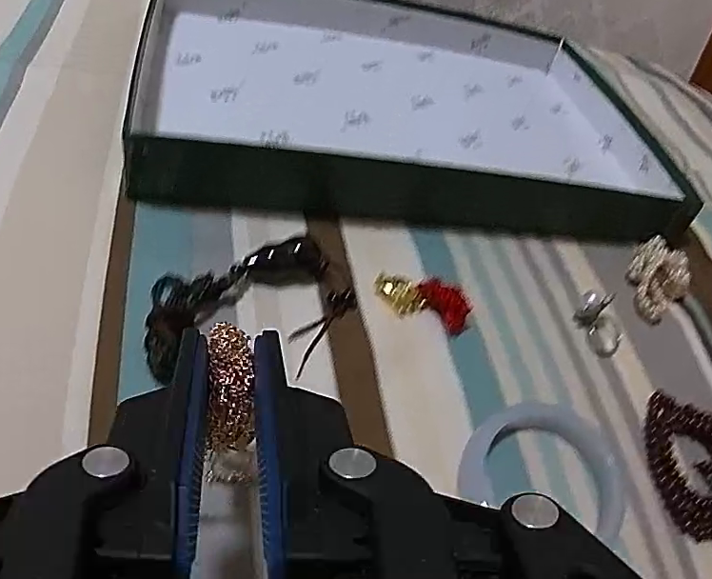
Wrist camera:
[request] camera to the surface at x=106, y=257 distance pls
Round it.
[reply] 0.21 m.
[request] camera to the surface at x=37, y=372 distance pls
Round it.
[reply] 0.17 m.
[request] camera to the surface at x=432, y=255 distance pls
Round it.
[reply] 0.27 m.
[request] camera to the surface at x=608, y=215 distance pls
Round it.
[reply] 0.30 m.
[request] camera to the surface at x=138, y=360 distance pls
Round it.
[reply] 0.19 m.
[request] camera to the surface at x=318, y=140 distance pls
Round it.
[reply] 0.30 m.
